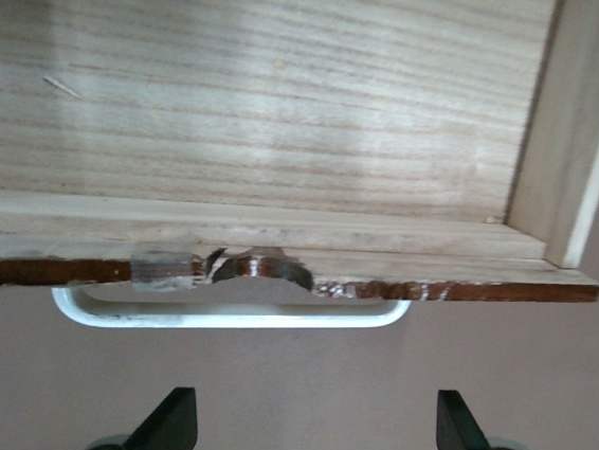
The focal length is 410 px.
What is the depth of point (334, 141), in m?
0.21
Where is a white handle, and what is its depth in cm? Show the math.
Position in the image: (90, 311)
Opposite edges: (58, 306), (396, 320)
Size in pixels = sqrt((396 - 58)^2 + (320 - 306)^2) = 338 px
True size: about 16.0 cm
Distance = focal length * true size / size in pixels = 410 * 16.0 / 338 = 19.4 cm
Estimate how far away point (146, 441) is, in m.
0.12
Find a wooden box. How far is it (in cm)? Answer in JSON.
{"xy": [356, 148], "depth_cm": 21.4}
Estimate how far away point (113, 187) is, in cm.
19.3
